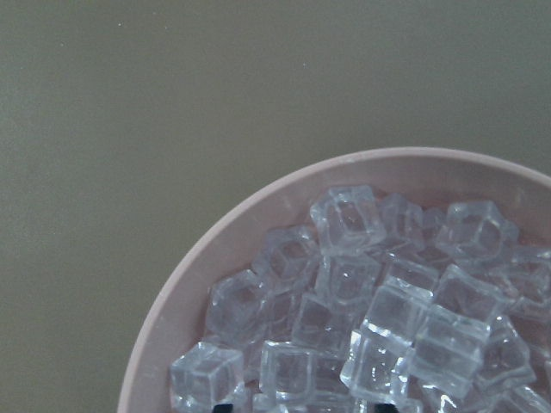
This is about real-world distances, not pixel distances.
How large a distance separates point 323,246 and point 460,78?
0.152m

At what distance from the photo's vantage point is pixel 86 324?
0.237 meters

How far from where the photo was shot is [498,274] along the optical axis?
0.163 metres

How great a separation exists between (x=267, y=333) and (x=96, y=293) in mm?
124

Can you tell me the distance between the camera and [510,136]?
9.35 inches

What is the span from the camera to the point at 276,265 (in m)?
0.176

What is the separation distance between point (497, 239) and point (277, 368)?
0.102 meters

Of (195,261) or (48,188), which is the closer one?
(195,261)

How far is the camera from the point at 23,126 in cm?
26.8

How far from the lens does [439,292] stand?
0.170 m

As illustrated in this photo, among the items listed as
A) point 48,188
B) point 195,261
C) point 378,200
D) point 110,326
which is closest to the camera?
point 195,261

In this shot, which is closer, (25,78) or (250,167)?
(250,167)

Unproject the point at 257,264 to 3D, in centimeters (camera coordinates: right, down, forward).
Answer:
(-0.8, 2.4, 17.5)

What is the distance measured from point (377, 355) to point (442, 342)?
0.028m

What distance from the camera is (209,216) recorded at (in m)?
0.244

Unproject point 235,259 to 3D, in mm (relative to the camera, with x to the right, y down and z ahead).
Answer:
(-17, 22, 171)

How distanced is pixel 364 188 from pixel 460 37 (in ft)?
0.493

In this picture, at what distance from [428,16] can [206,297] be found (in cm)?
22.5

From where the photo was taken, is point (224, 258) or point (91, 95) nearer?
point (224, 258)

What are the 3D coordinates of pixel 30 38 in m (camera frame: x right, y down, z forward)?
(-0.174, -0.121, 0.282)

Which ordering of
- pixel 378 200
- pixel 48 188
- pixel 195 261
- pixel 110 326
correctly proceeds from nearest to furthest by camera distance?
1. pixel 195 261
2. pixel 378 200
3. pixel 110 326
4. pixel 48 188

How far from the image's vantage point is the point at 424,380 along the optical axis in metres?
0.171

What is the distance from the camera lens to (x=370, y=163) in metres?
0.150
